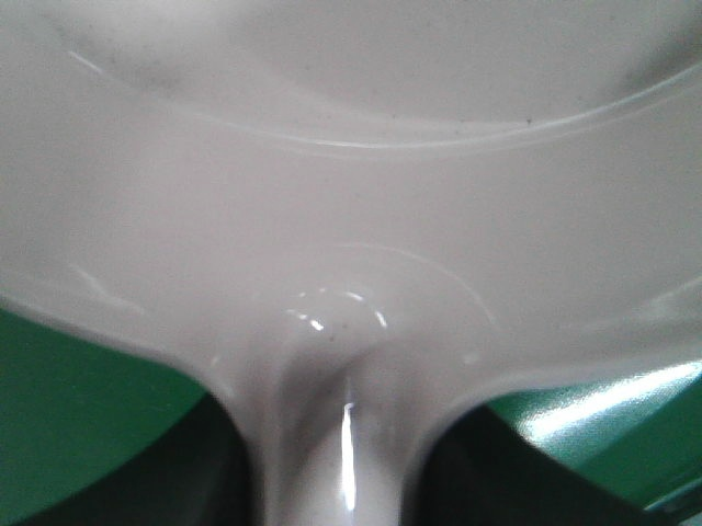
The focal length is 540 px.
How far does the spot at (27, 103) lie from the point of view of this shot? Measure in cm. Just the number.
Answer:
10.6
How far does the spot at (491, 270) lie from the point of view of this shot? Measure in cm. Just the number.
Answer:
10.9
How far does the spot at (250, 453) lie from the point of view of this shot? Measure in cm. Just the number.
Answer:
8.5
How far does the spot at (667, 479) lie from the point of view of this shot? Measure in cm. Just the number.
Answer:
21.2
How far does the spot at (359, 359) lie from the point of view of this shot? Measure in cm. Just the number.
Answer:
10.1
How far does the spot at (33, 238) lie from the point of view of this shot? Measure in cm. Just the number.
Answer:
10.5
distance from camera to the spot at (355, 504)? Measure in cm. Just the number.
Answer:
8.3
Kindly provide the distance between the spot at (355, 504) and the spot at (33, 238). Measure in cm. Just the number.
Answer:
7.7
